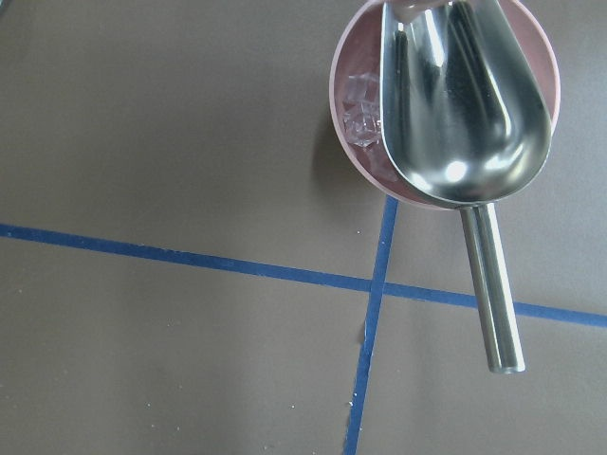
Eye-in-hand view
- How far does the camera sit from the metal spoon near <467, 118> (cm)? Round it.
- 27cm
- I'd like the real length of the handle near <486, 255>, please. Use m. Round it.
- 0.09m
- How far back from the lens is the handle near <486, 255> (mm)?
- 249mm
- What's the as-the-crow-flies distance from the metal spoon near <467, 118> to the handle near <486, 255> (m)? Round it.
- 0.09m
